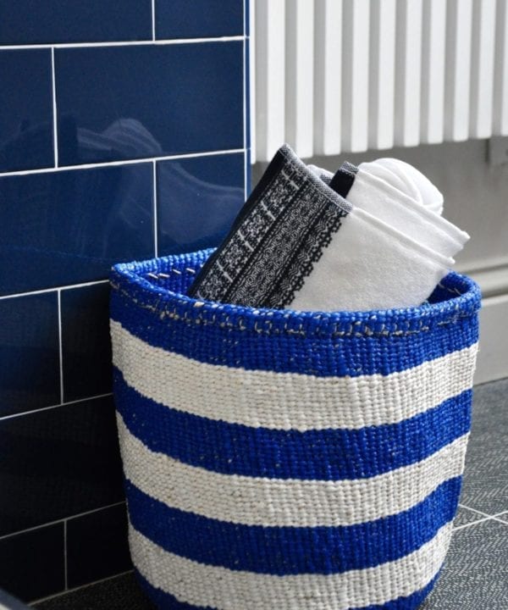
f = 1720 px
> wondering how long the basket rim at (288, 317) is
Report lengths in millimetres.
276 millimetres
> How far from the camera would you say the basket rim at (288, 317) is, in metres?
1.29 metres
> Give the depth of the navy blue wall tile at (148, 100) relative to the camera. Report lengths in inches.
58 inches
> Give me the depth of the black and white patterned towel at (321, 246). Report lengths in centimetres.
134 centimetres
